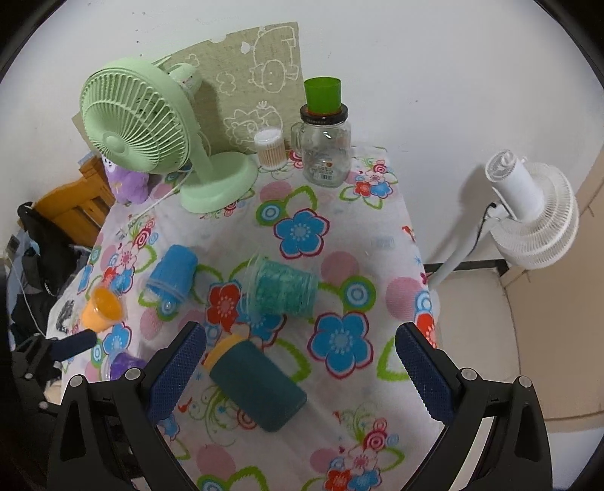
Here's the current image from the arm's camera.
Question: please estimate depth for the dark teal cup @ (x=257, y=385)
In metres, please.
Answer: approx. 0.206 metres

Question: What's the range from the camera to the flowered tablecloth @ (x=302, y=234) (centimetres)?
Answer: approx. 35.5 centimetres

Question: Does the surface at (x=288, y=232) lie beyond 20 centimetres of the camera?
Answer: yes

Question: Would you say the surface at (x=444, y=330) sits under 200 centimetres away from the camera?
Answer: yes

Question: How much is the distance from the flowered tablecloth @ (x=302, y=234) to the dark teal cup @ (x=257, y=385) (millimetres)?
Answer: approx. 226 millimetres

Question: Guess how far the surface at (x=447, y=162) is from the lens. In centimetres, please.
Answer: approx. 47.9 centimetres

